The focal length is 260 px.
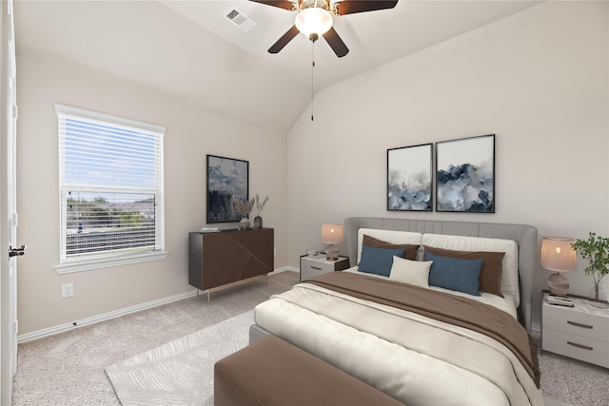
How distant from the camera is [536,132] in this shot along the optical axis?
2.65 metres

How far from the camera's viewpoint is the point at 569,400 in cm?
176

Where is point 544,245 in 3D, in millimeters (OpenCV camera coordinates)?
(2183, 389, 2357)

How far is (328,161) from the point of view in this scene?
14.4 ft

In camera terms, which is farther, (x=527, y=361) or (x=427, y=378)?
(x=527, y=361)

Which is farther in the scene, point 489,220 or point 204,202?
point 204,202

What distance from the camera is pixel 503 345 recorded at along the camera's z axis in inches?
58.1

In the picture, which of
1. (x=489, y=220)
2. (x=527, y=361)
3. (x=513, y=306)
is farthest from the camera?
(x=489, y=220)

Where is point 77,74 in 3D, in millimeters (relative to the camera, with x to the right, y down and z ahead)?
(-2395, -1355, 2738)

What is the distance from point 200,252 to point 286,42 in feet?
8.58

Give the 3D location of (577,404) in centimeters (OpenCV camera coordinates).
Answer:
(181, 134, 172)

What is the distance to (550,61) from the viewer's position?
2.57m

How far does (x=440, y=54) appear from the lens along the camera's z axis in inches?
127

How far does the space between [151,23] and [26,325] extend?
3.17m

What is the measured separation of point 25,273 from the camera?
247cm

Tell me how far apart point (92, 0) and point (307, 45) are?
2.13 m

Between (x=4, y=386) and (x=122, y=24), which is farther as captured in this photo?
(x=122, y=24)

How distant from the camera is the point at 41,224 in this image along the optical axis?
100 inches

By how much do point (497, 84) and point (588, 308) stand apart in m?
2.30

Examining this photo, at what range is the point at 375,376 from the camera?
4.45 feet

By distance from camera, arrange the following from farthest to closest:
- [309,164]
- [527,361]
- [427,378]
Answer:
1. [309,164]
2. [527,361]
3. [427,378]

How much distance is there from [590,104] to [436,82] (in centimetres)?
145

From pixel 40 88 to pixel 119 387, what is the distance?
2.82 meters
